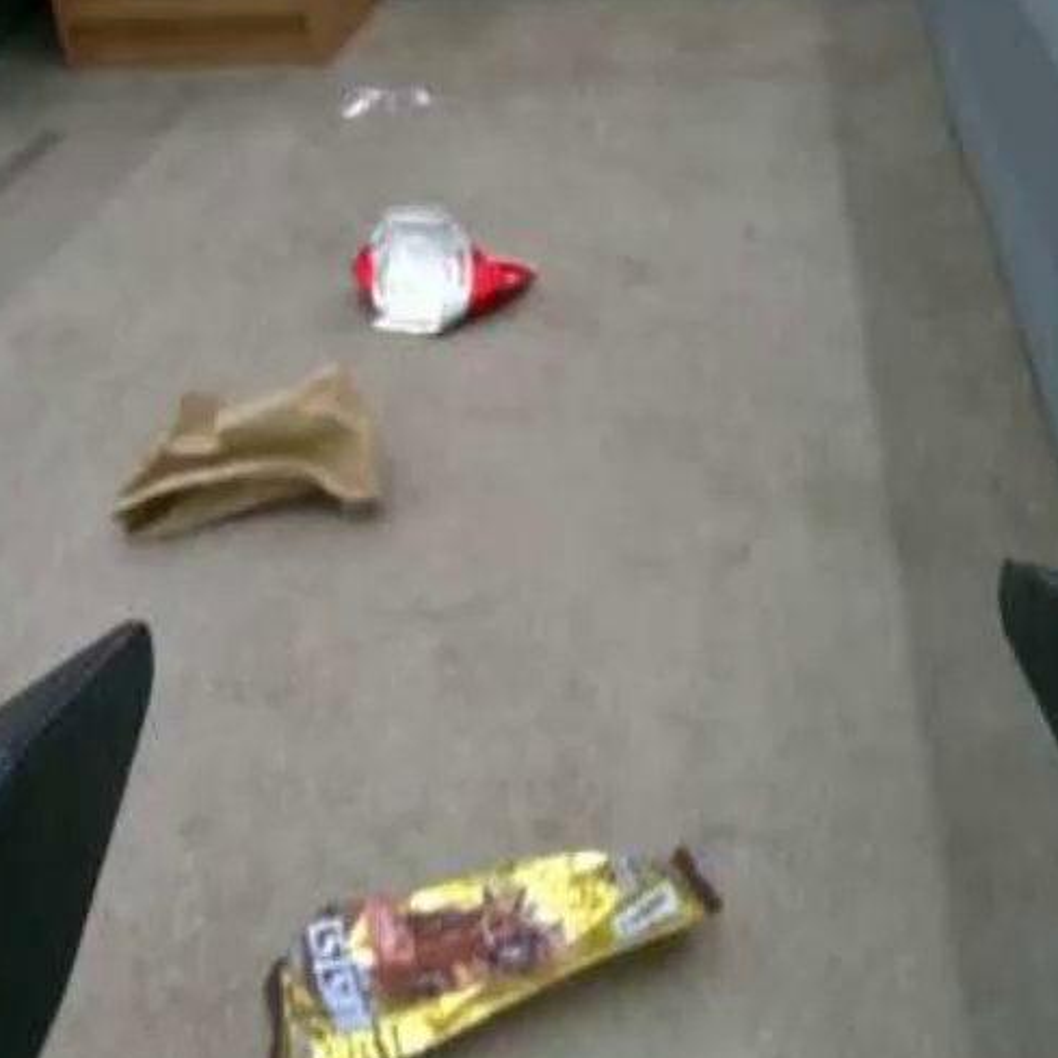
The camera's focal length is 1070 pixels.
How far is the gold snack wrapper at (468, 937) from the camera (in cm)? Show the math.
Actual span ≈ 17.9 cm
Opposite edges: (273, 1029), (641, 857)
Span in the image = √((641 - 273)² + (1029 - 857)²) = 406 px
Depth = focal length × actual span / span in the image = 1070 × 17.9 / 406 = 47.2 cm
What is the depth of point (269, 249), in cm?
106.1
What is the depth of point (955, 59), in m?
1.003
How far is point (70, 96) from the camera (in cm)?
144.2
